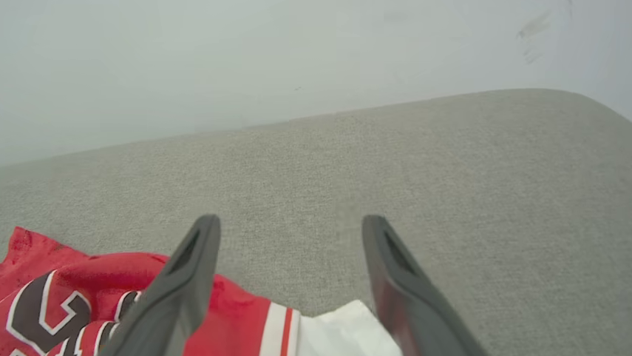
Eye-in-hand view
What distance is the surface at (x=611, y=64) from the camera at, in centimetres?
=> 62.1 centimetres
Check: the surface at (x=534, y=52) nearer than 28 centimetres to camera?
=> nope
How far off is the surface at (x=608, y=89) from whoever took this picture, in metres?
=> 0.644 metres
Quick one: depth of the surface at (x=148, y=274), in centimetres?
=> 21.9 centimetres
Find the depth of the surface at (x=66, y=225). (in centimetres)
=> 32.6 centimetres
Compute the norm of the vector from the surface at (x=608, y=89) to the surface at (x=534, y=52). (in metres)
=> 0.164 metres
